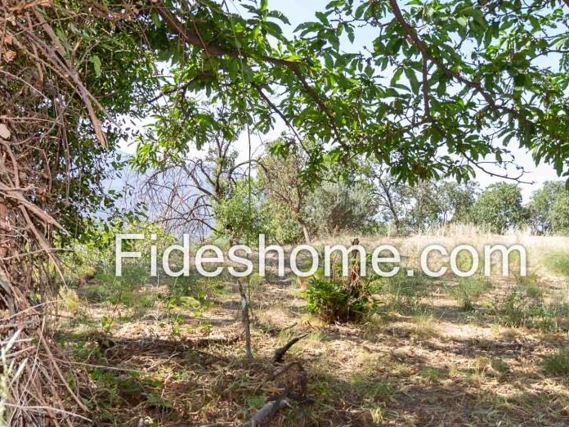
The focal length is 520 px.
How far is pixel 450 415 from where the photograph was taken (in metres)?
3.02

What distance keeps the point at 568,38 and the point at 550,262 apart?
615 cm

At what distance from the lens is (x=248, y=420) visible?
2913mm

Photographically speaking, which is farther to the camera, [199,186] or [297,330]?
[297,330]

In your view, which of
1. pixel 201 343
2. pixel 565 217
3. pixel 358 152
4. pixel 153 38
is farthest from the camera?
pixel 565 217

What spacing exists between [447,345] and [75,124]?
3.91 m

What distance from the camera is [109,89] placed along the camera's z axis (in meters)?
3.07

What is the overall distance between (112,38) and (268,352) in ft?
10.8

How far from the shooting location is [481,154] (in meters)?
3.08

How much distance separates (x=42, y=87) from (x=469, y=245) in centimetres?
885

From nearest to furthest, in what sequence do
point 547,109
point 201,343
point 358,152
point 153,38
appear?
point 153,38
point 547,109
point 358,152
point 201,343

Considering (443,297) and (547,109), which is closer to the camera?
(547,109)

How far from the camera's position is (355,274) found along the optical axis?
5.22 metres

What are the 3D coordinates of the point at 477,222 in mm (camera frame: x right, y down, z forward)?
(7054, 335, 18081)

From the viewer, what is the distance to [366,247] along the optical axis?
22.2ft

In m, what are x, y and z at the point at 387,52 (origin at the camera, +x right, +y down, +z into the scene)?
(0.52, -0.78, 2.56)

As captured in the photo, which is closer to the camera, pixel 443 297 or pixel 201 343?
pixel 201 343

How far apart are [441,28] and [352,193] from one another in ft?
31.1

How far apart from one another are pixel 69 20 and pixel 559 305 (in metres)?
5.72

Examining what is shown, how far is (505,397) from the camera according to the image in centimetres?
328

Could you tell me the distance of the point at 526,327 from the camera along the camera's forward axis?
4839 mm

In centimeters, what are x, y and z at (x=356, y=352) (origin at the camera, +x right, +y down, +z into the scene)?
(63, 118, 425)

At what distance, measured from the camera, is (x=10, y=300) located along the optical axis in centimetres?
89
